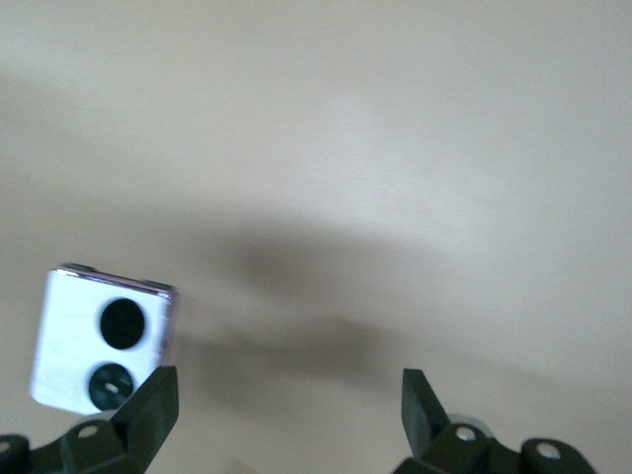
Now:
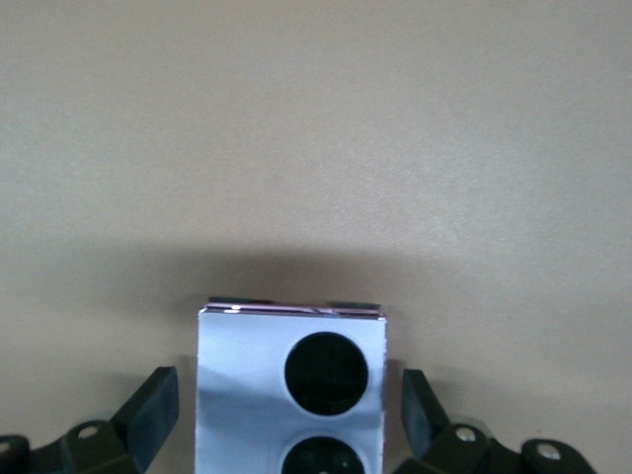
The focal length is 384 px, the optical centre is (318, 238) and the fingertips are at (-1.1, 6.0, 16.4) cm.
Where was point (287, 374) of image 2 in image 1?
[99, 320]
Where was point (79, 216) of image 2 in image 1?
out of view
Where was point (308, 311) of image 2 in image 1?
[122, 283]
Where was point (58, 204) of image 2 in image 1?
out of view
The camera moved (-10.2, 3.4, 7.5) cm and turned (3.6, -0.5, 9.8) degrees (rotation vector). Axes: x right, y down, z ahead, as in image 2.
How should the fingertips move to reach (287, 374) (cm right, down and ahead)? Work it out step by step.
Same point in image 1: (99, 320)
Lens distortion: small
With the camera's turn undone = (99, 320) rotated by (-3.6, 0.5, -9.8) degrees = (119, 382)
Disparity in x = 119 − 287 = -168 px
Pixels from centre = 119 − 318 = -199 px
Depth = (focal length × move right − pixels from centre × move ahead) / disparity = (384 × (-10.2) − (-199) × 7.5) / (-168) = (-3916.8 − (-1492.5)) / (-168) = -2424.3 / (-168) = 14.4 cm
Right of the camera = (x − centre x) × depth / focal length = (287 − 318) × 14.4 / 384 = -1.2 cm
Down from the camera = (y − centre y) × depth / focal length = (374 − 238) × 14.4 / 384 = 5.1 cm
From the fingertips = (right, down, depth) − fingertips = (-1.2, 5.1, 14.4) − (-1.1, 6.0, 16.4) = (-0.1, -0.9, -2.0) cm
Between the fingers? maybe
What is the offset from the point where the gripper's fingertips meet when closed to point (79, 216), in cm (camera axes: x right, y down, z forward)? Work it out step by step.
Same point in image 1: out of view, so can't triangulate
Estimated depth ≈ 17.2 cm
Right of the camera = (x − centre x) × depth / focal length = (79 − 318) × 17.2 / 384 = -10.7 cm
Down from the camera = (y − centre y) × depth / focal length = (216 − 238) × 17.2 / 384 = -1.0 cm
From the fingertips = (right, down, depth) − fingertips = (-10.7, -1.0, 17.2) − (-1.1, 6.0, 16.4) = (-9.6, -7.0, 0.8) cm
Between the fingers? no
